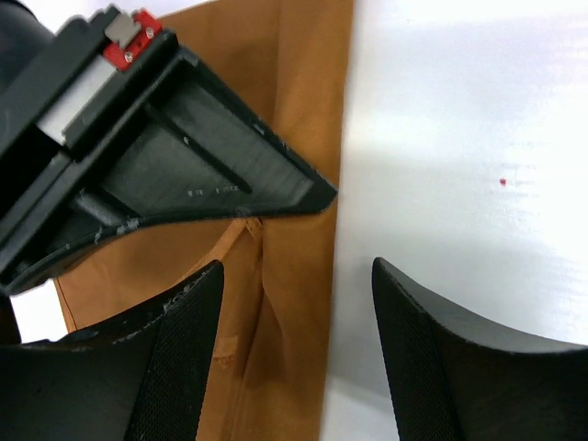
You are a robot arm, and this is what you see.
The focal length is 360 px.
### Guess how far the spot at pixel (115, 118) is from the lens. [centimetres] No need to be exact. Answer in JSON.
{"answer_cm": 12}

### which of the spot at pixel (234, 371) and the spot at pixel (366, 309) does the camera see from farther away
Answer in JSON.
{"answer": "spot at pixel (234, 371)"}

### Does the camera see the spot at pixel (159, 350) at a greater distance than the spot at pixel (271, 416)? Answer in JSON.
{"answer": false}

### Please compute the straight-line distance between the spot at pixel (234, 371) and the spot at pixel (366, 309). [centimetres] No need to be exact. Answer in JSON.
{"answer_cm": 8}

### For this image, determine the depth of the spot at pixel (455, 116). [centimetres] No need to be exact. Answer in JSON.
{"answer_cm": 14}

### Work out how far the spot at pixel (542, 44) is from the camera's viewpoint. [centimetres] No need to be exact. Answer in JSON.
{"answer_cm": 13}

